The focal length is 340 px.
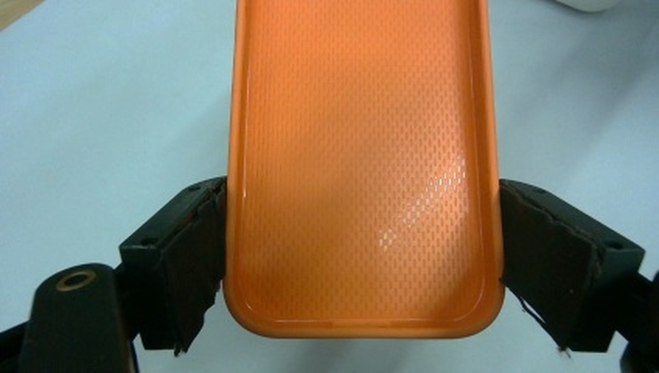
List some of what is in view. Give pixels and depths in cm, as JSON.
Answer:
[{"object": "orange phone case", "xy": [361, 156], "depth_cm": 9.3}]

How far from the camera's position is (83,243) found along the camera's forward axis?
19.8cm

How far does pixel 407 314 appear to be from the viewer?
3.42 inches

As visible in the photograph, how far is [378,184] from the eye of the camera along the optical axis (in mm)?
92

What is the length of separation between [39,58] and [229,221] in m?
0.29

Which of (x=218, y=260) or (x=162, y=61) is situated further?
(x=162, y=61)

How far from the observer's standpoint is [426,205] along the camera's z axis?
0.296 ft

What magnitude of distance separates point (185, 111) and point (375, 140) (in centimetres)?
17.8

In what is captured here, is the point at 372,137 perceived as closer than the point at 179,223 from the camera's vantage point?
No

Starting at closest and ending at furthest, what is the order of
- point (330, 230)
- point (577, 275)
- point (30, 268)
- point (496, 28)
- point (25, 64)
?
point (577, 275) < point (330, 230) < point (30, 268) < point (496, 28) < point (25, 64)

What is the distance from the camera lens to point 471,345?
0.16 m

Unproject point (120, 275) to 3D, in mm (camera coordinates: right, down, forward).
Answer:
(-38, 16, 61)

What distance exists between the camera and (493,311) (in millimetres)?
82

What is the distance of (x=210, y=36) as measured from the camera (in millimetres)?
253

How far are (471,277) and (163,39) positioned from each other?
0.890 ft

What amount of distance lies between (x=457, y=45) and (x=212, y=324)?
0.17 metres

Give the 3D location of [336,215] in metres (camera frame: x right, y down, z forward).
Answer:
(0.002, 0.008, 0.090)

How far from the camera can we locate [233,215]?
8.7cm
